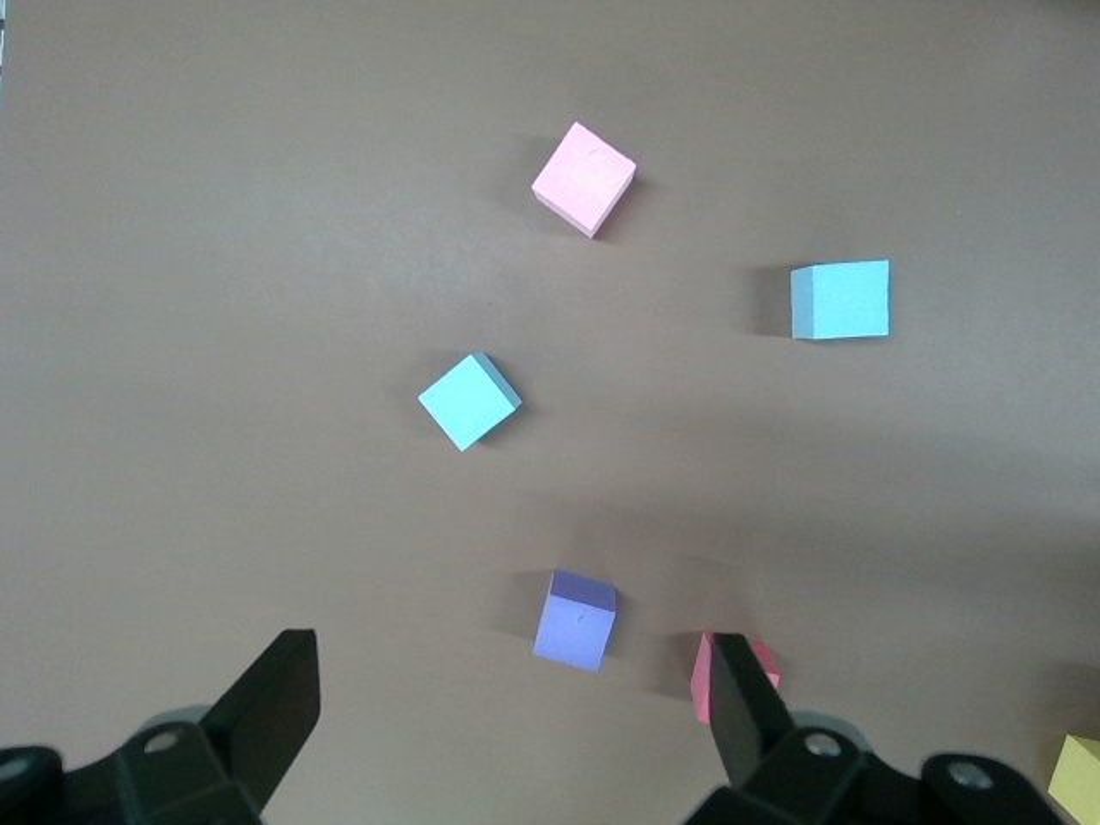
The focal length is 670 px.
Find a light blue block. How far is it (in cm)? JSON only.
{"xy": [471, 399], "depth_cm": 56.4}
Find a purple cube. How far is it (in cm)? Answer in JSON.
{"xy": [578, 611], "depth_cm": 58.6}
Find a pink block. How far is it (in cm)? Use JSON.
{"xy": [586, 176], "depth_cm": 53.4}
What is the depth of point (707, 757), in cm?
66.1
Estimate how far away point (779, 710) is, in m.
0.117
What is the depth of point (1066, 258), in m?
0.574
